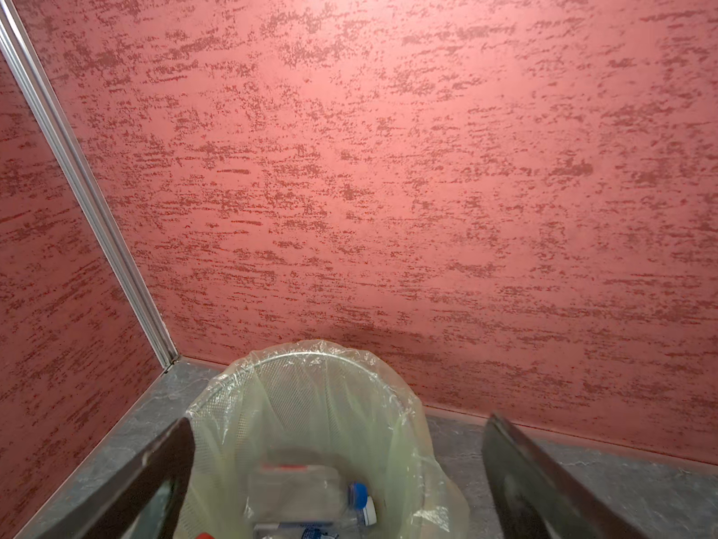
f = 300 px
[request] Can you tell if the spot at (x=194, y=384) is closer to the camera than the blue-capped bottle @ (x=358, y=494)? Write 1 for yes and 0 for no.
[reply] 0
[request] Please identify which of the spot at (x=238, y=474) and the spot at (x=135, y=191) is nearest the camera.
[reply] The spot at (x=238, y=474).
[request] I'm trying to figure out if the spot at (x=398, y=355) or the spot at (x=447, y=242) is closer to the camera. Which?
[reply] The spot at (x=447, y=242).
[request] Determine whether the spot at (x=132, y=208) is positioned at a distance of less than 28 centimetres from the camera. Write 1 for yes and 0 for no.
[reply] 0
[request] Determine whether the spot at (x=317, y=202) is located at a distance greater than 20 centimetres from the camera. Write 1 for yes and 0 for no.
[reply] 1
